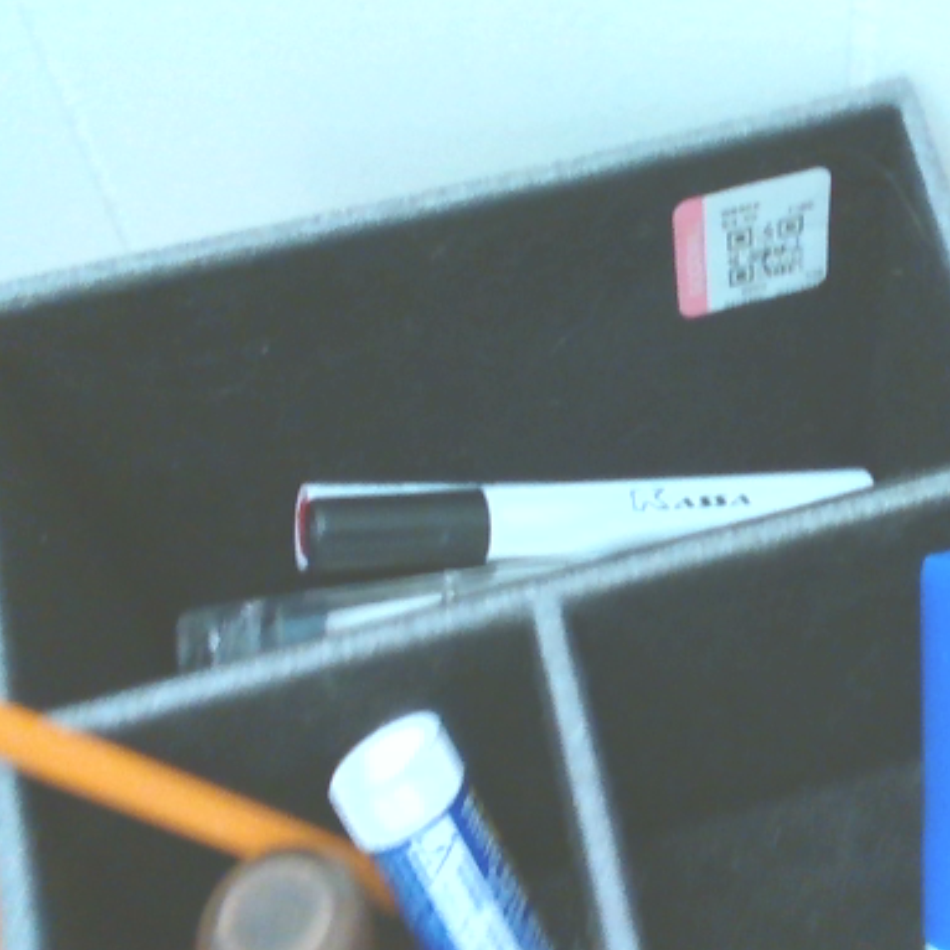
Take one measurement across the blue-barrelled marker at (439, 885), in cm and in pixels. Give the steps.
Actual span ≈ 2.1 cm
Edges: (400, 905), (502, 853)
Span in the image = √((502 - 400)² + (905 - 853)²) = 114 px
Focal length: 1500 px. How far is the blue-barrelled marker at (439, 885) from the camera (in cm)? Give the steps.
Distance from the camera = focal length × actual span / span in the image = 1500 × 2.1 / 114 = 27.6 cm
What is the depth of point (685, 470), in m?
0.36
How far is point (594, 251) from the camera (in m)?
0.31
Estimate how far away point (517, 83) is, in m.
0.34
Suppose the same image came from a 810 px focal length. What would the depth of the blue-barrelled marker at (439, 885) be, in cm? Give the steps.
Distance from the camera = focal length × actual span / span in the image = 810 × 2.1 / 114 = 14.9 cm
